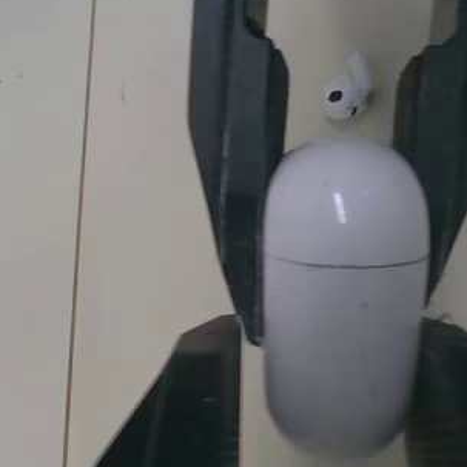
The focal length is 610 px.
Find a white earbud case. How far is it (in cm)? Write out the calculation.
Location: (344, 362)
Edges: (341, 457), (349, 136)
Size in the image = √((349 − 341)² + (457 − 136)²) = 321 px
True size ≈ 4.3 cm
Distance from the camera = focal length × true size ÷ size in the image = 610 × 4.3 ÷ 321 = 8.2 cm
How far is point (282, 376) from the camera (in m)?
0.081
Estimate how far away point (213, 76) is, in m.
0.096
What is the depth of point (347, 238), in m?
0.075
